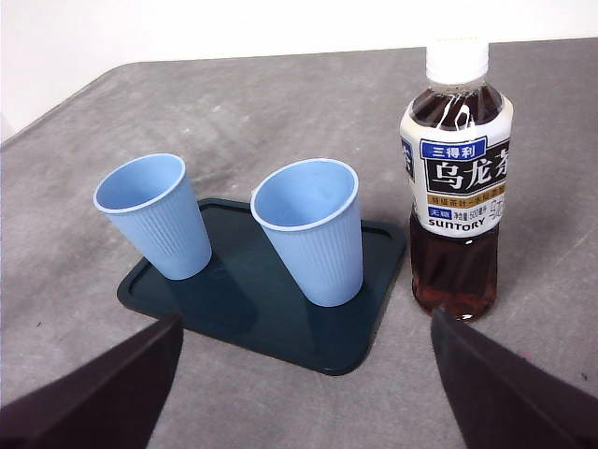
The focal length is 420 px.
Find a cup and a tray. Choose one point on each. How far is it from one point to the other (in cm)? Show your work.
Cup: at (156, 217), depth ≈ 36.2 cm
Tray: at (244, 301), depth ≈ 38.9 cm
Gap across the image ≈ 10.5 cm
Depth gap = 38.9 − 36.2 = 2.7 cm
Distance = √(gap across the image² + depth gap²) = √(10.5² + 2.7²) = 10.8 cm
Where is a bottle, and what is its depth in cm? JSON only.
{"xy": [455, 126], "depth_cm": 21.9}
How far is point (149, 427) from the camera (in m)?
0.102
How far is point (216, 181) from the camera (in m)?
0.549
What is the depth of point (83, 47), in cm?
95.7
